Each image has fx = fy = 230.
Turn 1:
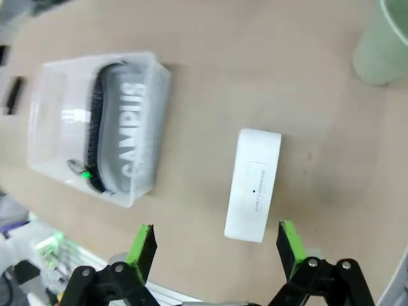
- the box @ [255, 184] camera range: 9.8 inches
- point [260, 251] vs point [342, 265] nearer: Point [342, 265]
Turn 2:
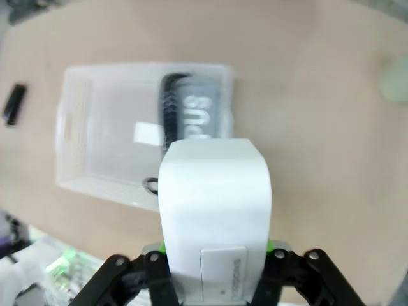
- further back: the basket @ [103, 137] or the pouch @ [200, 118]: The basket
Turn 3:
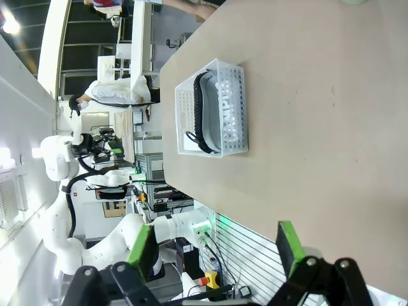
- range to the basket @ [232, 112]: 19.1 inches
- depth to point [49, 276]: 121.4 inches
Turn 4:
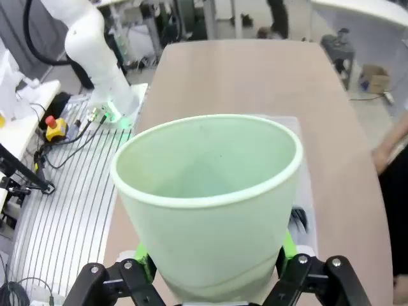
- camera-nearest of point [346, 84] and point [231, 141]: Point [231, 141]
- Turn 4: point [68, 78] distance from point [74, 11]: 97.9 inches
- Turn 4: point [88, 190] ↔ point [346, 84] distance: 82.4 inches
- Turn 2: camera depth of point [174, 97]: 11.3 inches
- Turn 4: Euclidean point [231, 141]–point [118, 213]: 15.7 inches
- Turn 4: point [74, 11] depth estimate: 18.4 inches
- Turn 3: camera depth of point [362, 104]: 10.0 inches
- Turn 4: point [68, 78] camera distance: 96.2 inches
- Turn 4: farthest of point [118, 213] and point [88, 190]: Point [88, 190]
